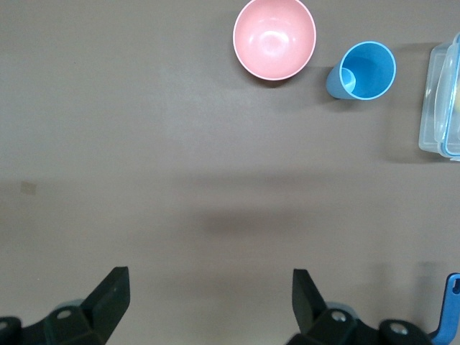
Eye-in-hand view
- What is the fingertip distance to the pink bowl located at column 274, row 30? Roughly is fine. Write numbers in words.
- Forty-five centimetres.
